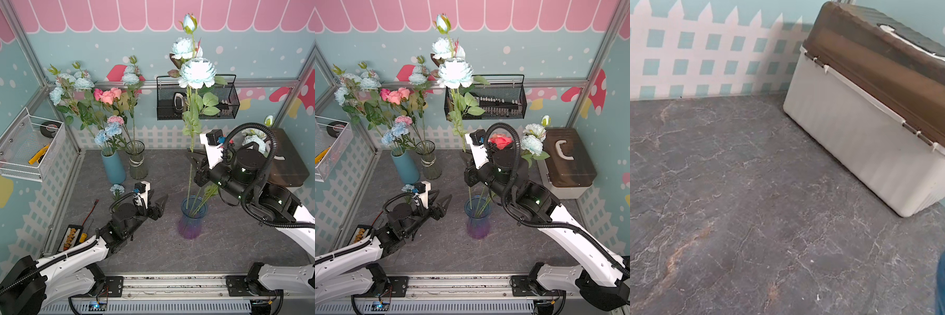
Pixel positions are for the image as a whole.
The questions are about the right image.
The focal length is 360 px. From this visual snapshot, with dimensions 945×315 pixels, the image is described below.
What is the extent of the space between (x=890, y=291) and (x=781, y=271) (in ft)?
0.477

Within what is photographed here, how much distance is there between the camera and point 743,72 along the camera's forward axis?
2.512 ft

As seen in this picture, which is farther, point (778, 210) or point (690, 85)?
point (690, 85)

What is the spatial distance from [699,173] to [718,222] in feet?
0.284

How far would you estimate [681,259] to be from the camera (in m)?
0.377

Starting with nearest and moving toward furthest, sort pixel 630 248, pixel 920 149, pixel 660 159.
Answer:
pixel 630 248 < pixel 660 159 < pixel 920 149

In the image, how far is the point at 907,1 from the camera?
74.0cm

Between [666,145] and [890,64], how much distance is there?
36.9cm

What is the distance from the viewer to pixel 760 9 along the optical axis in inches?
27.52

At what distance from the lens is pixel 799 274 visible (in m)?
0.433

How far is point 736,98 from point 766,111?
2.59 inches

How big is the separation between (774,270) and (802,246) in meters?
0.061

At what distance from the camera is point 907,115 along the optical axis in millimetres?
574

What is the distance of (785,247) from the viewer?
17.89 inches

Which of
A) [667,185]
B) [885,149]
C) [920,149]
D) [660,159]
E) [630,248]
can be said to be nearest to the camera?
[630,248]

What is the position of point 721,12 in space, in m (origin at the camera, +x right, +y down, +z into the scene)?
(-0.125, -0.253, 0.642)

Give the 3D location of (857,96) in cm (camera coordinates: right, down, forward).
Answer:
(11.2, -9.8, 62.3)

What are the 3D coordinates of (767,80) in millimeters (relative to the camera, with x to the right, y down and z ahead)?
(-52, -170, 834)

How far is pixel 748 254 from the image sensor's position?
1.383 ft

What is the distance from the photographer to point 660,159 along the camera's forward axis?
0.486m

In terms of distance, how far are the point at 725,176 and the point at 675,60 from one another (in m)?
0.254

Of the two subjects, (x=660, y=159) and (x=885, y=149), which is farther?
(x=885, y=149)
